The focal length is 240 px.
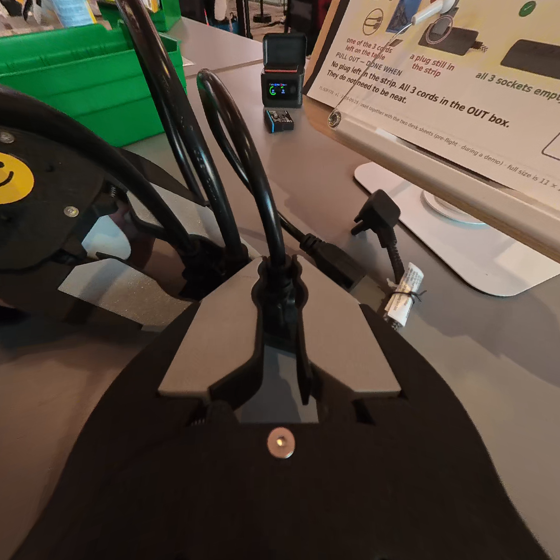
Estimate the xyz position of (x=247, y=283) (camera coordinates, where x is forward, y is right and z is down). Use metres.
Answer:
(0.107, -0.014, 0.001)

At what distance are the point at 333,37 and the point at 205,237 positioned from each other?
0.22 m

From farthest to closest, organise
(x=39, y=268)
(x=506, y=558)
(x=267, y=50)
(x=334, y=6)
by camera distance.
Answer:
(x=267, y=50) > (x=334, y=6) > (x=39, y=268) > (x=506, y=558)

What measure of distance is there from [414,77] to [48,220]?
0.810ft

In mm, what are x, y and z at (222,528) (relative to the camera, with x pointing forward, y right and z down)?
(39, -9, 41)

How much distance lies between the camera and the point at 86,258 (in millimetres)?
128

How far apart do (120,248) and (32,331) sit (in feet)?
0.41

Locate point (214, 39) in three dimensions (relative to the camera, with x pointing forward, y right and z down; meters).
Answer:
(0.748, -0.204, -0.757)

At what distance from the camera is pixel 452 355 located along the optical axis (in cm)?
17.8

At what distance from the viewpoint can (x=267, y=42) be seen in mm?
414

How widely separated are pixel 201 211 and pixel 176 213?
15mm

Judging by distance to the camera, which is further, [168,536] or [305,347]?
[305,347]

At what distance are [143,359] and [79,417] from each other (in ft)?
0.47

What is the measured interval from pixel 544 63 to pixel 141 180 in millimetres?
222

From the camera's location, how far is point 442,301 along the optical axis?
0.672 feet

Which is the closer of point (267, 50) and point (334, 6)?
point (334, 6)

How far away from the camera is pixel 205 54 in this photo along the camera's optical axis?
65.0 centimetres

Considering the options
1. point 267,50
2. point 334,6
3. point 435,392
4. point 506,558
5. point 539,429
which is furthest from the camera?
point 267,50

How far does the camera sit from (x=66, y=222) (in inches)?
4.56

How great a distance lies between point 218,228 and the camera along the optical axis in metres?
0.15

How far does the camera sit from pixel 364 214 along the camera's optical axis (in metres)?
0.21

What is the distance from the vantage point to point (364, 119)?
7.71 inches

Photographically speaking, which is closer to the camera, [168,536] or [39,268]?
[168,536]
